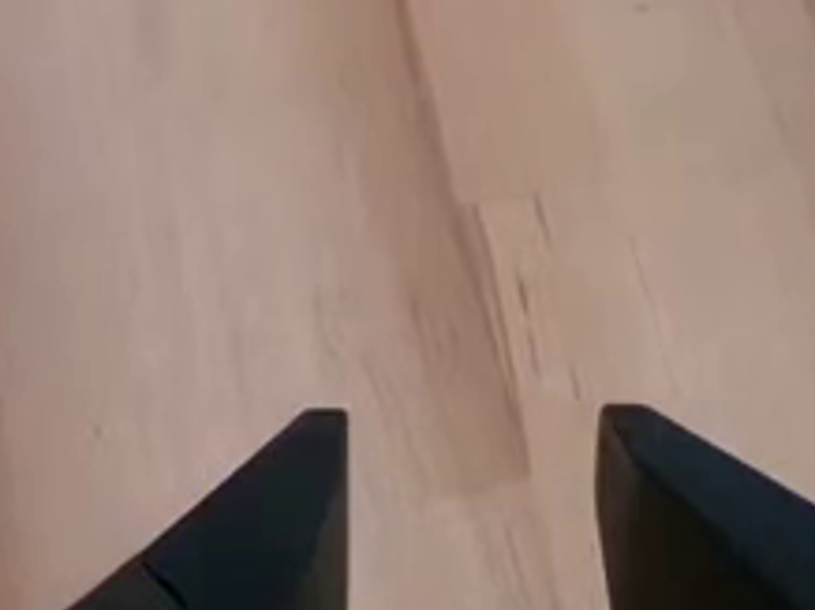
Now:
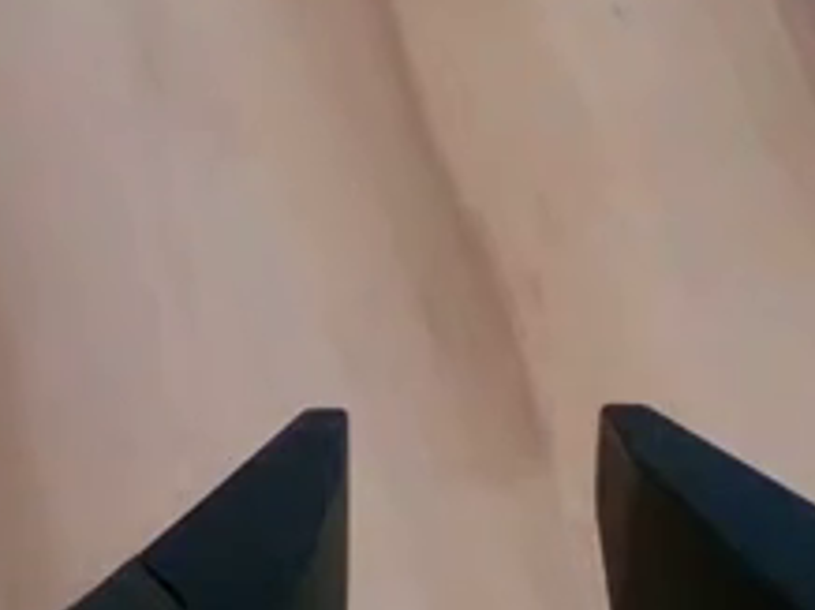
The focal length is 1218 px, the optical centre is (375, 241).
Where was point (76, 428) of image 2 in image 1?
[48, 405]
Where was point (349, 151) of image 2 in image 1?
[348, 135]
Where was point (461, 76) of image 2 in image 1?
[470, 63]
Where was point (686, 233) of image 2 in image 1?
[691, 242]
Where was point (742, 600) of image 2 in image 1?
on the gripper
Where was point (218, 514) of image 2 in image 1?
on the gripper
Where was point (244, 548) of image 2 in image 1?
on the gripper
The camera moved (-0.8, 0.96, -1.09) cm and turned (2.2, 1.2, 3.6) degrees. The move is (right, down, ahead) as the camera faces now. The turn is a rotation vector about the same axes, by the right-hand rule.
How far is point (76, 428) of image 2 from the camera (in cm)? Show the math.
In image 1: (48, 405)
Lens distortion: small
With the camera's turn undone = (48, 405) rotated by (-2.2, -1.2, -3.6) degrees = (31, 475)
Parallax in y = 475 - 428 = 47 px
Pixels from centre = 475 - 241 = 234 px
Depth = (focal length * move down - pixels from centre * move ahead) / parallax = (1218 * 0.96 - 234 * (-1.09)) / 47 = (1169.28 - (-255.06)) / 47 = 1424.34 / 47 = 30.3 cm
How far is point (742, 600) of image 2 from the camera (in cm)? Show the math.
In image 1: it moves with the camera, so can't triangulate
Estimated depth ≈ 7.4 cm
